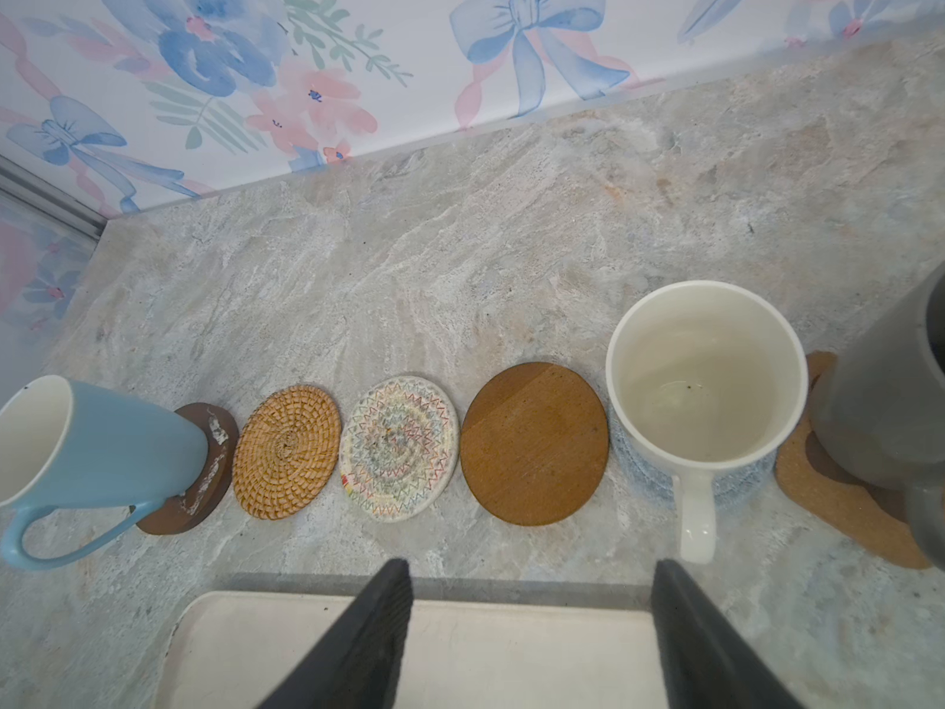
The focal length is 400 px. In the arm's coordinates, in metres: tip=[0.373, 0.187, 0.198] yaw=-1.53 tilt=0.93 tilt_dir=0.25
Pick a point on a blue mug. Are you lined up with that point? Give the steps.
Blue mug: at (90, 446)
Spot straight below the gripper: (601, 561)
Gap right in the picture ≈ -0.326 m
Gap up in the picture ≈ 0.068 m
Picture right, in the arm's axes = (cos(yaw), sin(yaw)) = (cos(-1.53), sin(-1.53)) = (0.041, -0.999)
Picture up, in the arm's axes = (-sin(yaw), cos(yaw)) = (0.999, 0.041)
Move = gap right × picture right + gap up × picture up = -0.326 × (0.041, -0.999) + 0.068 × (0.999, 0.041) = (0.055, 0.328) m
Target = tip + move = (0.373, 0.187) + (0.055, 0.328) = (0.428, 0.515) m
Length of the move = √(0.055² + 0.328²) = 0.333 m
Lined up (within 0.02 m)? 0.333 ≥ 0.02, so no
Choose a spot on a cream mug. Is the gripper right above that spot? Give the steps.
Cream mug: at (704, 392)
Spot straight below the gripper: (601, 561)
Gap right in the picture ≈ 0.077 m
Gap up in the picture ≈ 0.094 m
Picture right, in the arm's axes = (cos(yaw), sin(yaw)) = (cos(-1.53), sin(-1.53)) = (0.041, -0.999)
Picture up, in the arm's axes = (-sin(yaw), cos(yaw)) = (0.999, 0.041)
Move = gap right × picture right + gap up × picture up = 0.077 × (0.041, -0.999) + 0.094 × (0.999, 0.041) = (0.097, -0.073) m
Target = tip + move = (0.373, 0.187) + (0.097, -0.073) = (0.470, 0.114) m
Length of the move = √(0.097² + (-0.073)²) = 0.121 m
Lined up (within 0.02 m)? 0.121 ≥ 0.02, so no
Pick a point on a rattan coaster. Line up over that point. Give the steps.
Rattan coaster: at (290, 436)
Spot straight below the gripper: (601, 561)
Gap right in the picture ≈ -0.256 m
Gap up in the picture ≈ 0.092 m
Picture right, in the arm's axes = (cos(yaw), sin(yaw)) = (cos(-1.53), sin(-1.53)) = (0.041, -0.999)
Picture up, in the arm's axes = (-sin(yaw), cos(yaw)) = (0.999, 0.041)
Move = gap right × picture right + gap up × picture up = -0.256 × (0.041, -0.999) + 0.092 × (0.999, 0.041) = (0.081, 0.260) m
Target = tip + move = (0.373, 0.187) + (0.081, 0.260) = (0.454, 0.447) m
Length of the move = √(0.081² + 0.260²) = 0.272 m
Lined up before moving (within 0.02 m)? 0.272 ≥ 0.02, so no
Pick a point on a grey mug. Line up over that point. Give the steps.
Grey mug: at (905, 407)
Spot straight below the gripper: (601, 561)
Gap right in the picture ≈ 0.136 m
Gap up in the picture ≈ 0.053 m
Picture right, in the arm's axes = (cos(yaw), sin(yaw)) = (cos(-1.53), sin(-1.53)) = (0.041, -0.999)
Picture up, in the arm's axes = (-sin(yaw), cos(yaw)) = (0.999, 0.041)
Move = gap right × picture right + gap up × picture up = 0.136 × (0.041, -0.999) + 0.053 × (0.999, 0.041) = (0.059, -0.134) m
Target = tip + move = (0.373, 0.187) + (0.059, -0.134) = (0.432, 0.053) m
Length of the move = √(0.059² + (-0.134)²) = 0.146 m
Lined up before moving (within 0.02 m)? 0.146 ≥ 0.02, so no
